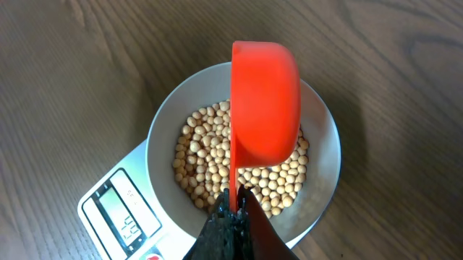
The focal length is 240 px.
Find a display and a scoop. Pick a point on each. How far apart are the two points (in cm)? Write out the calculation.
Display: pixel (129, 231), depth ~ 20.3 cm
Scoop: pixel (265, 81), depth ~ 9.4 cm
Difference in the image plane ~ 14.8 cm
Depth difference = 20.3 - 9.4 = 10.9 cm
Straight-line distance = sqrt(difference in the image plane**2 + depth difference**2) = sqrt(14.8**2 + 10.9**2) = 18.4 cm
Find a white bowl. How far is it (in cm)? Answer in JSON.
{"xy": [203, 90], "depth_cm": 17.5}
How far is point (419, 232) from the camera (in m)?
0.19
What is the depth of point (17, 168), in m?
0.26
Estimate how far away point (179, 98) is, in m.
0.17
